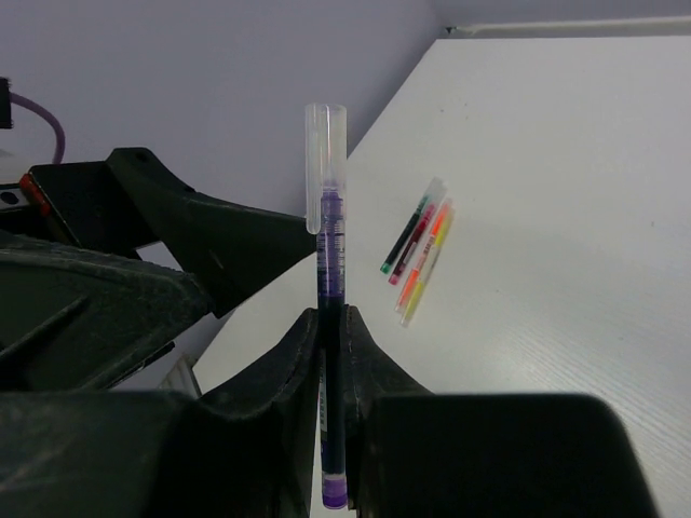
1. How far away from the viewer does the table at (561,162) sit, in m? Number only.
0.447
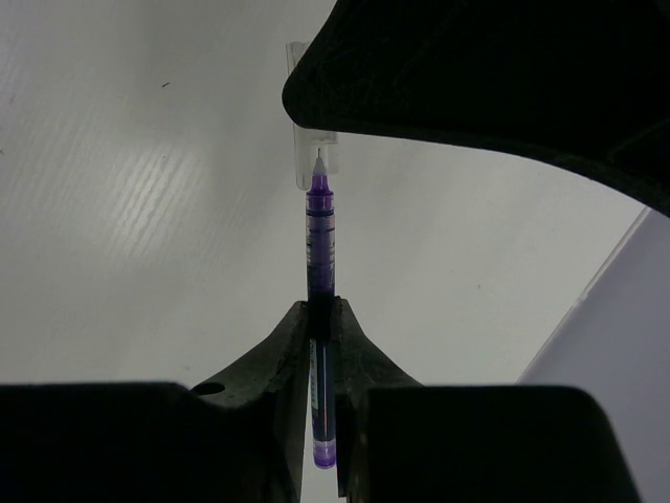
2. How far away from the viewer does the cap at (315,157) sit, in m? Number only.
0.135
